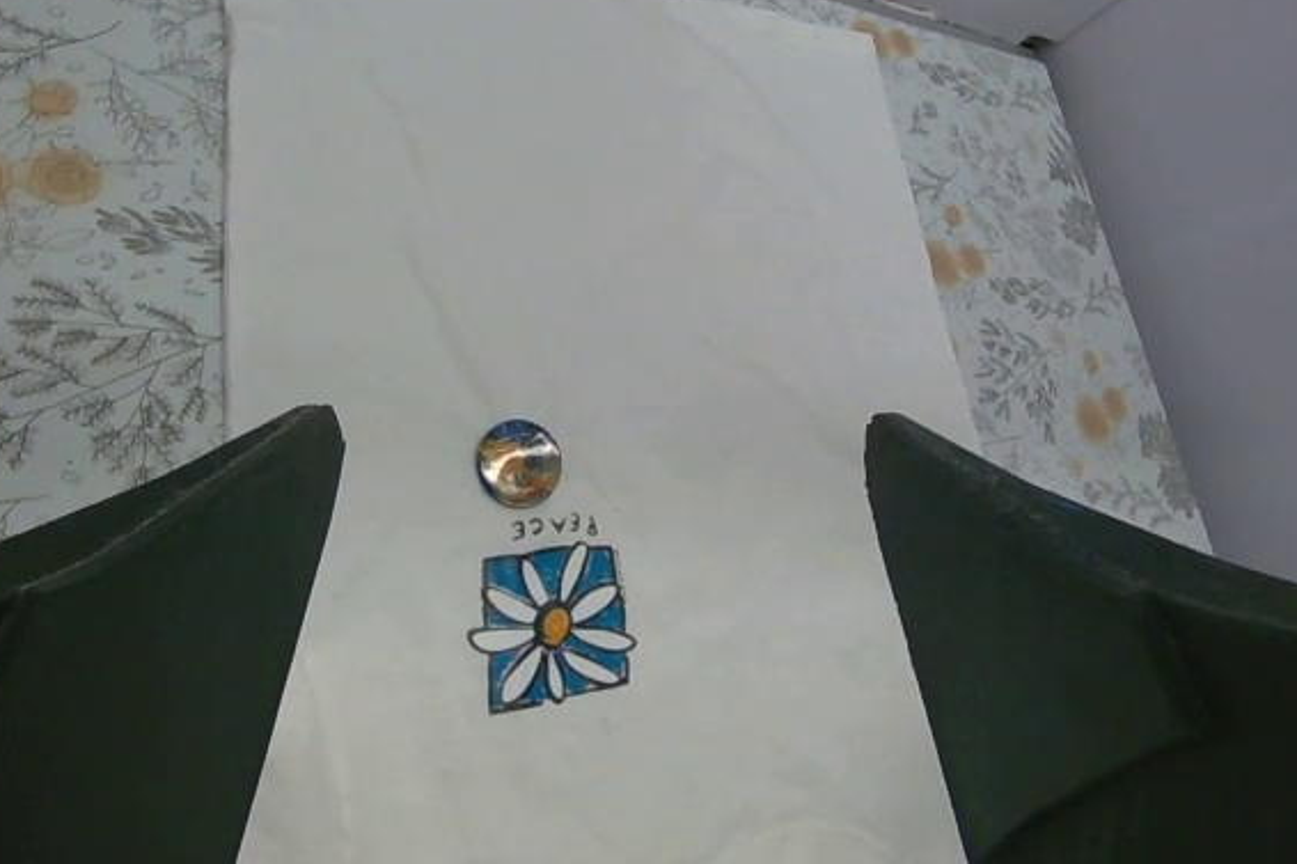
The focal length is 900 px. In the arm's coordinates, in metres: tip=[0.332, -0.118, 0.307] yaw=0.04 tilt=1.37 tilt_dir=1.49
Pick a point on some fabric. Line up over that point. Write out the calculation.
Fabric: pixel (571, 198)
Where the gripper would land: (257, 630)
Error right in the image ~ 0.133 m
Error up in the image ~ 0.251 m
Image right, in the arm's axes = (cos(yaw), sin(yaw)) = (cos(0.04), sin(0.04)) = (0.999, 0.040)
Image up, in the arm's axes = (-sin(yaw), cos(yaw)) = (-0.040, 0.999)
Move = error right * image right + error up * image up = 0.133 * (0.999, 0.040) + 0.251 * (-0.040, 0.999) = (0.123, 0.256) m
Target = tip + move = (0.332, -0.118) + (0.123, 0.256) = (0.455, 0.138) m
Distance to move = sqrt(0.123**2 + 0.256**2) = 0.284 m
Lined up to begin with (within 0.02 m)? 0.284 >= 0.02, so no
